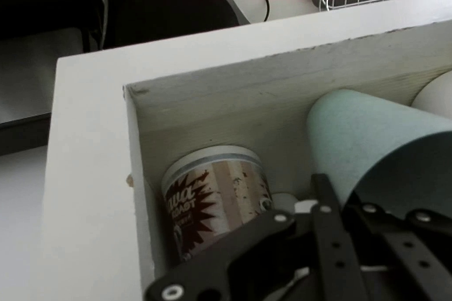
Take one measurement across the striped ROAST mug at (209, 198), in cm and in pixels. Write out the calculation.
True size ≈ 8.3 cm
Endpoints: (167, 213), (266, 180)
Size in the image = √((266 - 167)² + (213 - 180)²) = 104 px
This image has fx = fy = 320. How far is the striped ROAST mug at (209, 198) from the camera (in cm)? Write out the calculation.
Distance = focal length × true size / size in the image = 320 × 8.3 / 104 = 25.5 cm
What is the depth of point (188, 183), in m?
0.243
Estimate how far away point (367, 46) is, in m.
0.232
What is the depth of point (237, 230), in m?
0.114
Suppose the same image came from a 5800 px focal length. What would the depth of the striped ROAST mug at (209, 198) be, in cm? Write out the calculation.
Distance = focal length × true size / size in the image = 5800 × 8.3 / 104 = 462.9 cm
